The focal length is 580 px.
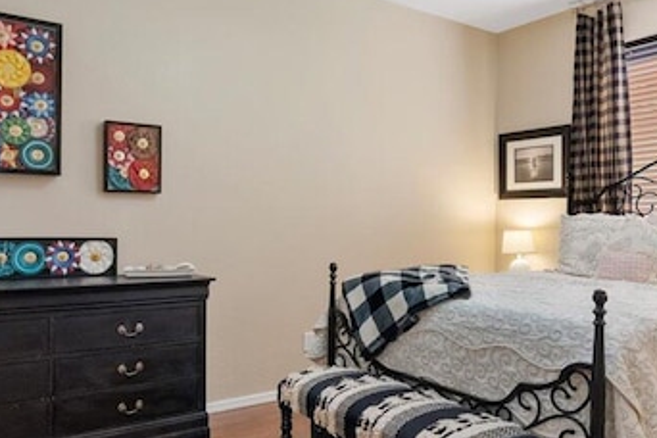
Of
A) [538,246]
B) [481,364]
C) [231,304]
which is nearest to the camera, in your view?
[481,364]

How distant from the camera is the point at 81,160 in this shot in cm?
326

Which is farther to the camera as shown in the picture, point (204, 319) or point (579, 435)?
point (204, 319)

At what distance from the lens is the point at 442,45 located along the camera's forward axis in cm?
505

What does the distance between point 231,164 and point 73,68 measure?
3.59 feet

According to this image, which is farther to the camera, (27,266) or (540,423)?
(27,266)

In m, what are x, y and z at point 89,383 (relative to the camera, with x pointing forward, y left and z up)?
(2.78, 1.17, -0.81)

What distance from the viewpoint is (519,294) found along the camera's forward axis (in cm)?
283

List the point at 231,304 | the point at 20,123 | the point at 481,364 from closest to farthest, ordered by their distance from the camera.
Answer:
the point at 481,364
the point at 20,123
the point at 231,304

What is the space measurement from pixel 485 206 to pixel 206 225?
9.08 ft

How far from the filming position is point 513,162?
527 centimetres

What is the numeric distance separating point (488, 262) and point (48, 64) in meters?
3.96

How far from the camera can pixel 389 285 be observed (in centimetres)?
288

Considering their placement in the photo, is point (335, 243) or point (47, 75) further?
point (335, 243)

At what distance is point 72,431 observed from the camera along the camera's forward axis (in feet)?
8.95

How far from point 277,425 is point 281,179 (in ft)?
5.39

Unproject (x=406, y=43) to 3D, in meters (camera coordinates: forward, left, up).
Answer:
(4.78, -0.63, 1.43)

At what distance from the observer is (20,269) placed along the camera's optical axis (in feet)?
9.91

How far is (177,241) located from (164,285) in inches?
24.7

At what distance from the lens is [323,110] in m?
4.28

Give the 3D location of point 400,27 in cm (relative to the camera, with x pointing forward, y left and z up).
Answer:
(474, -58, 154)

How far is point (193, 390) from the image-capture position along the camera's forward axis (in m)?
3.10

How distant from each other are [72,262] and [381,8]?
3.00m
